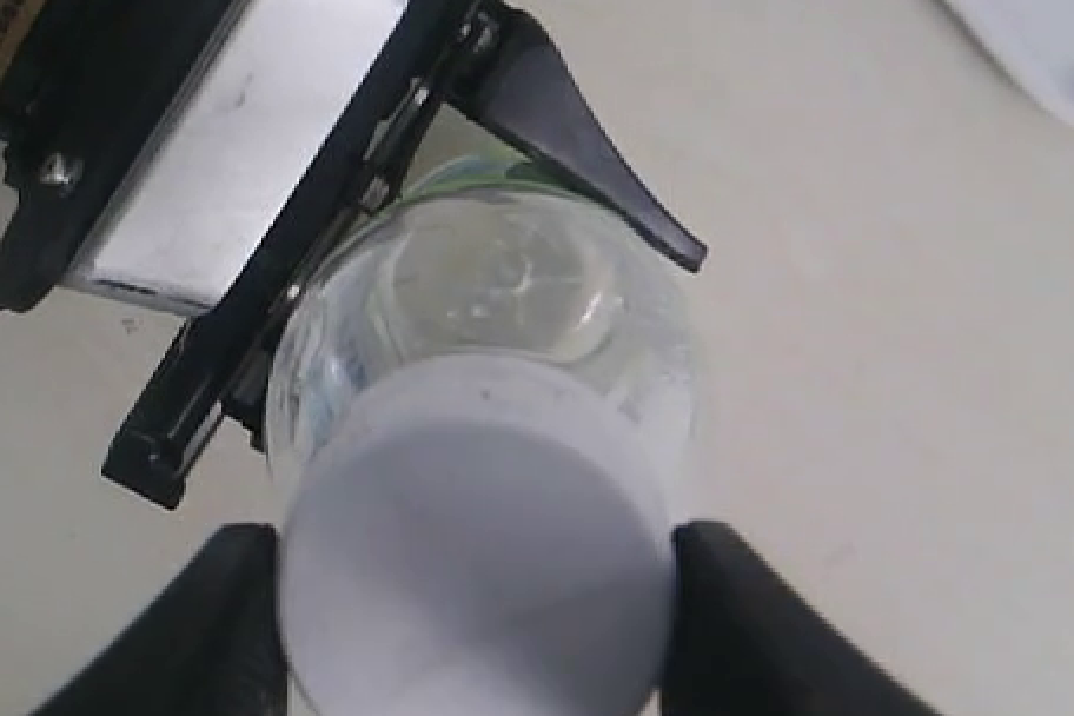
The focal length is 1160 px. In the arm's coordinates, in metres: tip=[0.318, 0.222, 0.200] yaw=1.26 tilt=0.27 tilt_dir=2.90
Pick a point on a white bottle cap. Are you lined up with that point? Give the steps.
White bottle cap: at (479, 582)
Going straight down, the gripper lands at: (478, 613)
Offset right in the image ~ 0.000 m
Offset up in the image ~ 0.009 m
Image right, in the arm's axes = (cos(yaw), sin(yaw)) = (cos(1.26), sin(1.26)) = (0.306, 0.952)
Image up, in the arm's axes = (-sin(yaw), cos(yaw)) = (-0.952, 0.306)
Move = offset right * image right + offset up * image up = 0.000 * (0.306, 0.952) + 0.009 * (-0.952, 0.306) = (-0.009, 0.003) m
Target = tip + move = (0.318, 0.222) + (-0.009, 0.003) = (0.309, 0.225) m
Distance to move = sqrt((-0.009)**2 + 0.003**2) = 0.009 m
Lined up (within 0.02 m)? 0.009 < 0.02, so yes
